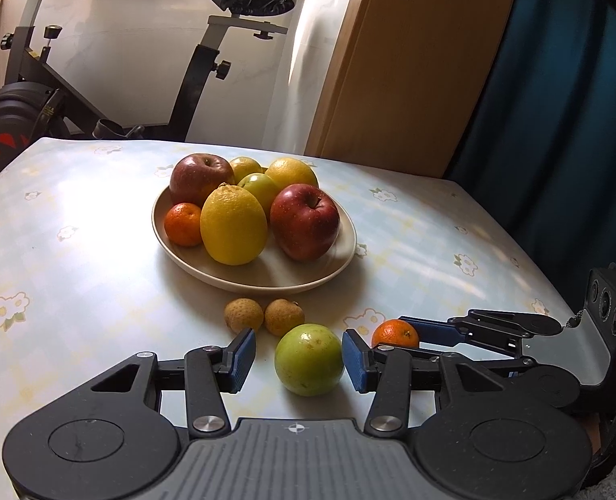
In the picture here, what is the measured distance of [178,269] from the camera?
235mm

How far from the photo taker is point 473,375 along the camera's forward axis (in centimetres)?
7.6

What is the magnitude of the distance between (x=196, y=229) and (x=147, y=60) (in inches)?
36.63

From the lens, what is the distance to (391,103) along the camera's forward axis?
49.4 cm

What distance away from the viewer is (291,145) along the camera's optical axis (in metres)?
0.731

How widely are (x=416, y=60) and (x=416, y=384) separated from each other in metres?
0.543

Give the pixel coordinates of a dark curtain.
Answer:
[544,112]

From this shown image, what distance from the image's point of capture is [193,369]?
0.084 metres

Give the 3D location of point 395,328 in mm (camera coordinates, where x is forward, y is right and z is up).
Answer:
(210, 65, -57)

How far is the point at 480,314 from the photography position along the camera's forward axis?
0.720 ft

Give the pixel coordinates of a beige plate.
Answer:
(206, 269)

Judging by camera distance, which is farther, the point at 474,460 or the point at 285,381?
the point at 285,381

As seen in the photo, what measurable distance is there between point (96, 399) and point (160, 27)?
109.1 cm

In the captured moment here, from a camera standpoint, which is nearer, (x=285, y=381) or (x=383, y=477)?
(x=383, y=477)

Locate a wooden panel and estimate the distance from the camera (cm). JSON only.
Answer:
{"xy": [404, 72], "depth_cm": 45.3}

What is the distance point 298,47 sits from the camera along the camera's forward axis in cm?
70.1

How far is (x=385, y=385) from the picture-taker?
0.246 ft

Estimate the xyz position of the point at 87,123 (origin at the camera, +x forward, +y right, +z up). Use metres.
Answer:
(0.604, -0.594, 0.355)

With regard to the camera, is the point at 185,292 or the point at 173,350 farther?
the point at 185,292

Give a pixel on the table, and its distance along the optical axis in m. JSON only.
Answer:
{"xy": [81, 273], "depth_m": 0.199}

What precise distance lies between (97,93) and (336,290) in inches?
42.81

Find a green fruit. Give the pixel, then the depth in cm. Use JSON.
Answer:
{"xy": [309, 360], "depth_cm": 16.1}
